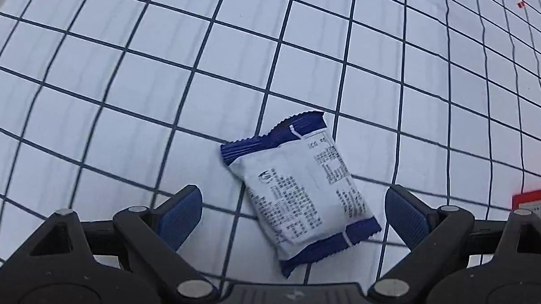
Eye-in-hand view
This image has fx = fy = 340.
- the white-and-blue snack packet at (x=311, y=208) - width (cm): 6
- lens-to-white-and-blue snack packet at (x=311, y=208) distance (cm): 18
